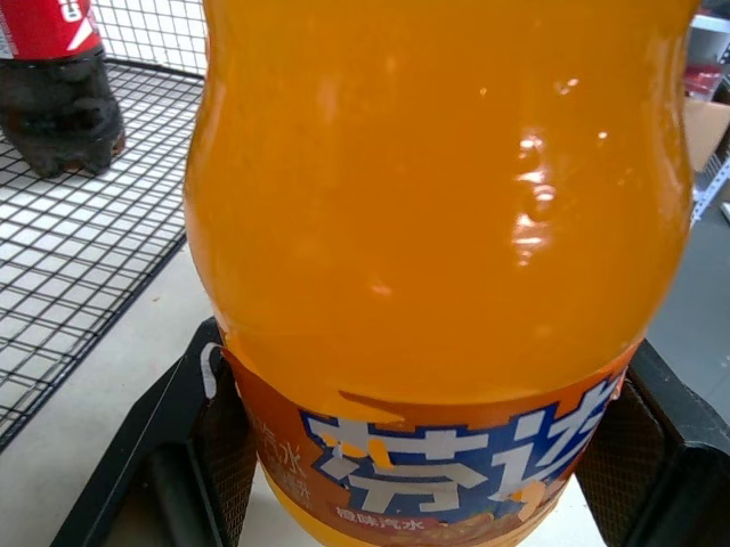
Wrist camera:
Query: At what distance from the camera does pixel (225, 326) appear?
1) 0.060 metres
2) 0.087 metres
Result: 1) 0.060 metres
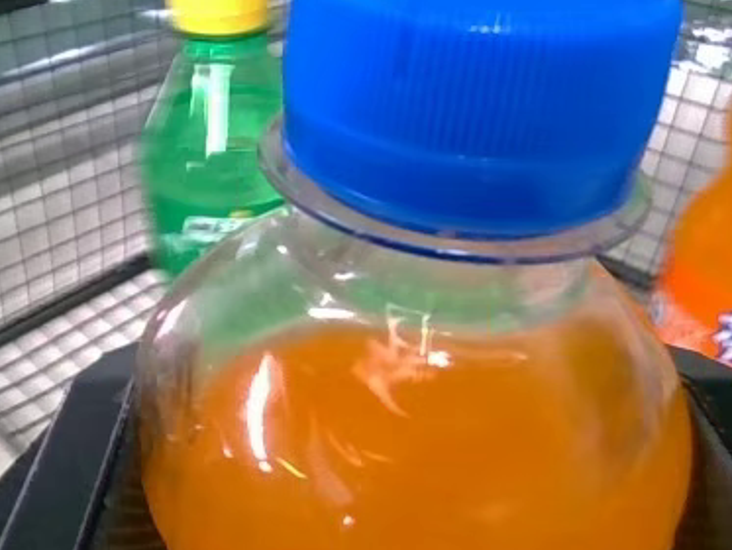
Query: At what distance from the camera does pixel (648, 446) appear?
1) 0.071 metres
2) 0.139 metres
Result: 1) 0.071 metres
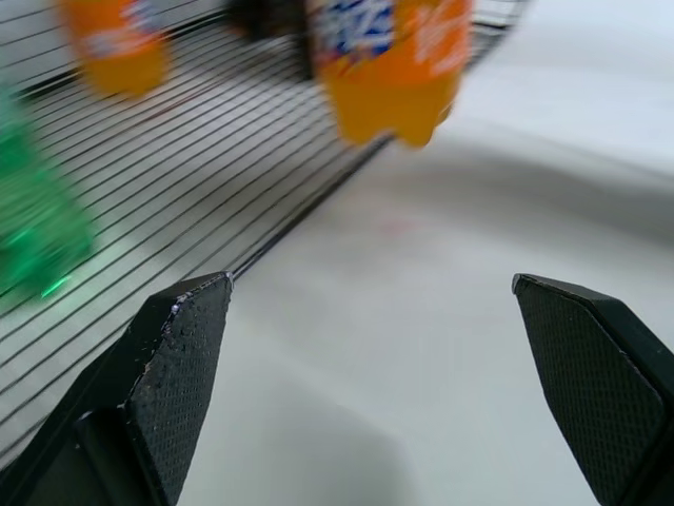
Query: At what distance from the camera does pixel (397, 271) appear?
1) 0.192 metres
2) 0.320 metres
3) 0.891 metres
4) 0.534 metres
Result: 1) 0.192 metres
